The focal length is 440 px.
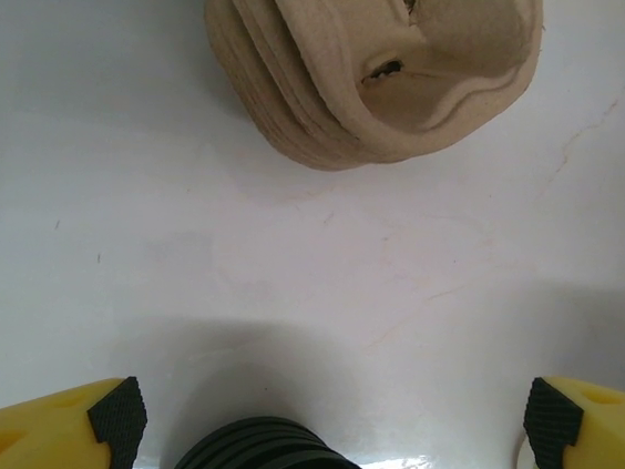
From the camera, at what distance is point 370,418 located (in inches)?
9.41

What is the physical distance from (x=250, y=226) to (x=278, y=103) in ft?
0.278

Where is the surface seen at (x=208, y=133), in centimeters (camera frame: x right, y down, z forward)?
(-5.2, -5.0, 21.9)

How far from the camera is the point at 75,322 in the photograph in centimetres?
20.0

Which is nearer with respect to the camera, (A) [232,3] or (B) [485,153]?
(A) [232,3]

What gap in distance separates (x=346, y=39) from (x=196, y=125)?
110 mm

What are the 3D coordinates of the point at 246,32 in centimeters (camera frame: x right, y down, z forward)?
(-2.2, -6.7, 14.4)

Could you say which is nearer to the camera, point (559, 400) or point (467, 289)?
point (559, 400)

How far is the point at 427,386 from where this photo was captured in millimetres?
250

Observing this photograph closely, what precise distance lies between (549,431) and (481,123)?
0.108 meters

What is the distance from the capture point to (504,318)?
0.267 m

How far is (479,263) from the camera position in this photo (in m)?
0.263

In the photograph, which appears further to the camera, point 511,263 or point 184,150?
point 511,263

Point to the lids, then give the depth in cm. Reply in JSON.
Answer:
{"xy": [264, 465], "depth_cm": 16.6}

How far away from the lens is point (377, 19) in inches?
7.07

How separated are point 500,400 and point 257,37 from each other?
24.7 centimetres

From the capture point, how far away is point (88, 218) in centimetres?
20.3

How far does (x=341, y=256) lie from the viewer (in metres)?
0.237
